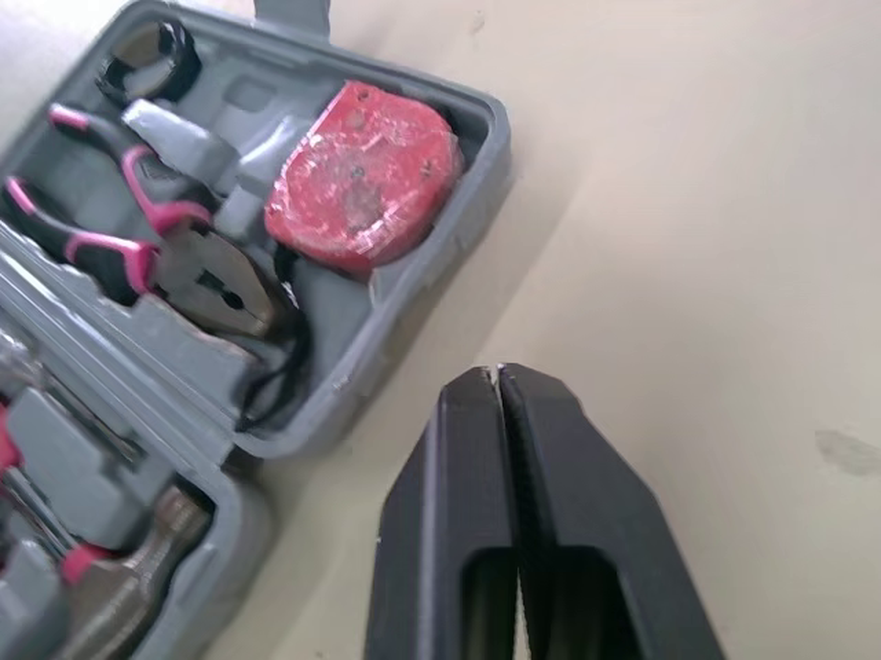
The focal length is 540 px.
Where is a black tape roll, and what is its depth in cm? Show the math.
Pixel: (154, 62)
Endpoints: (117, 102), (187, 32)
Span in the image = sqrt((187 - 117)^2 + (102 - 32)^2) = 99 px
Real span: about 4.1 cm
Depth = focal length * real span / span in the image = 540 * 4.1 / 99 = 22.4 cm
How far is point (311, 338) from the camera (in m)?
0.163
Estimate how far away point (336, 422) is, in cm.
14.3
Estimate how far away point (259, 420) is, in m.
0.146
